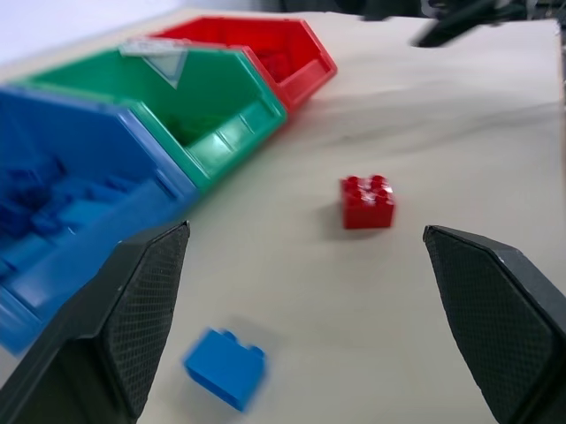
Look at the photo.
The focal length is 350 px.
<question>How long is the blue block, as best you can tell?
(A) 3.3 cm (B) 6.2 cm</question>
<answer>A</answer>
